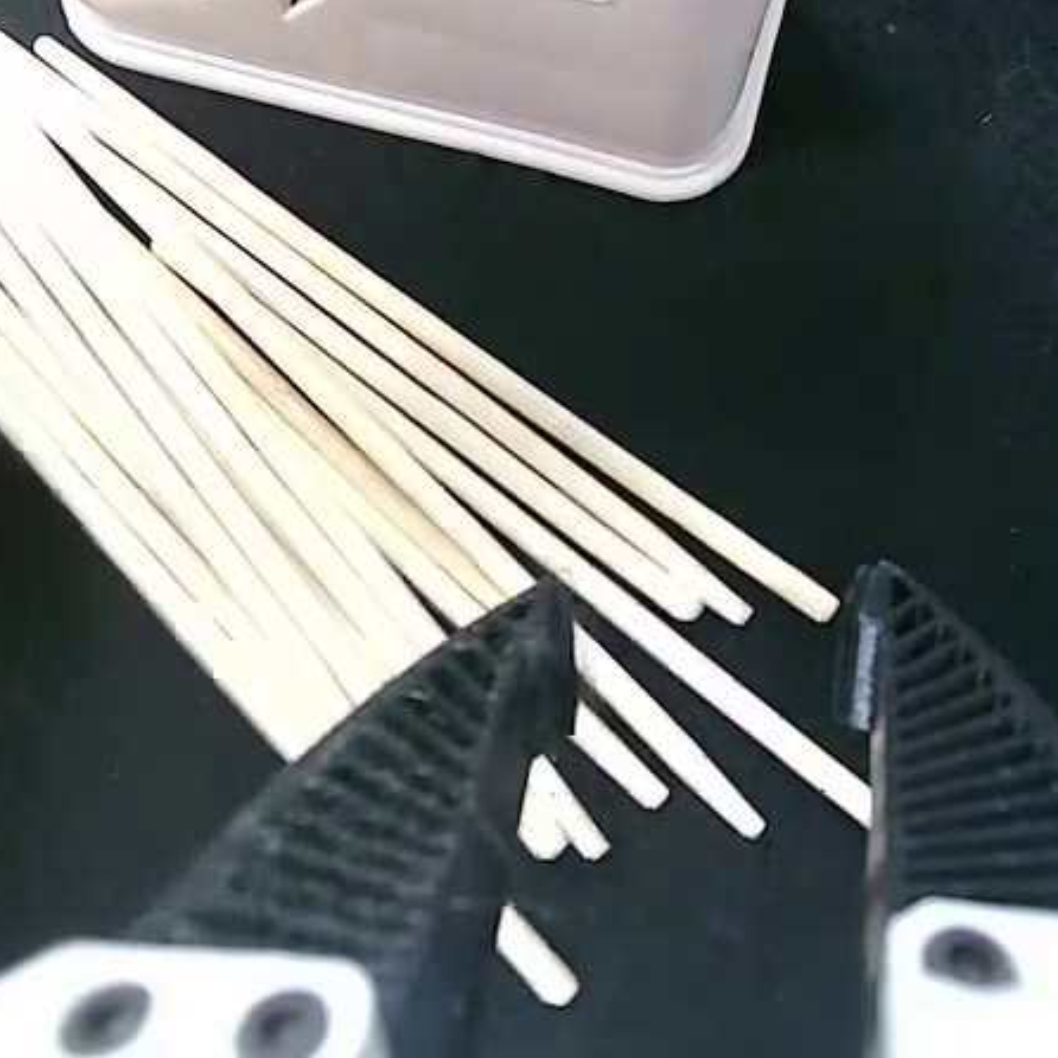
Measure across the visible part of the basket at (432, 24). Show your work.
Actual size ≈ 13.3 cm
Opposite edges: (107, 60), (769, 60)
Size in the image = 769 − 107 = 662 px
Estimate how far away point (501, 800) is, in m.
0.109
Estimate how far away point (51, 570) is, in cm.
19.6
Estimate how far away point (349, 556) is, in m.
0.196
